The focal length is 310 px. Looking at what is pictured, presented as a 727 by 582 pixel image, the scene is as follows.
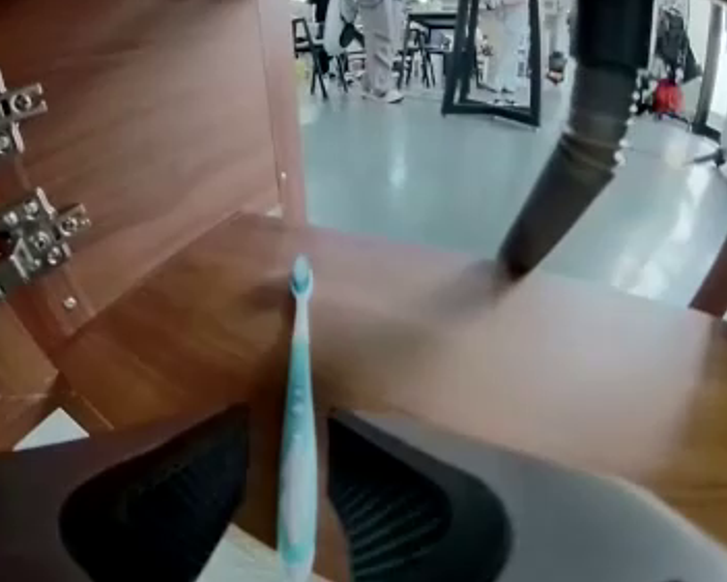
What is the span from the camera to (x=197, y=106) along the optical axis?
0.678 ft

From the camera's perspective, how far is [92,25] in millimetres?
102

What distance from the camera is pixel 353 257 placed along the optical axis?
0.245 metres

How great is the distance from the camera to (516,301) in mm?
221

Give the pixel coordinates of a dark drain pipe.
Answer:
[580, 117]

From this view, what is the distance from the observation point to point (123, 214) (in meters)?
0.172

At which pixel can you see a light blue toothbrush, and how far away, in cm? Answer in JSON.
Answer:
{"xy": [297, 406], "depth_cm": 14.4}

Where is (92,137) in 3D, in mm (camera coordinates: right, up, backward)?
(-164, 93, -132)

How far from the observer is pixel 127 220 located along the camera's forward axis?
0.177m

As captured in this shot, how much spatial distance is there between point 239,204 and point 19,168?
0.211 m

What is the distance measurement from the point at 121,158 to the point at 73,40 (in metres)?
0.083

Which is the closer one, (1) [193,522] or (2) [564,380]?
(1) [193,522]

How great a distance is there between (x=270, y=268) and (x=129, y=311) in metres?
0.109

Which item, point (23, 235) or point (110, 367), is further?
point (110, 367)

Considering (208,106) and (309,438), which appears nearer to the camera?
(309,438)

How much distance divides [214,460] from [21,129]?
0.188m

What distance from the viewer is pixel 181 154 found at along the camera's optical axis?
0.207 metres

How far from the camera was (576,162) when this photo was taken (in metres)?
0.145

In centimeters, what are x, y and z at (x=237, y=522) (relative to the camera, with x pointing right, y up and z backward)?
(-4.8, -10.0, -11.1)

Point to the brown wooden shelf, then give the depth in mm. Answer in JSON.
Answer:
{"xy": [558, 367], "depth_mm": 183}
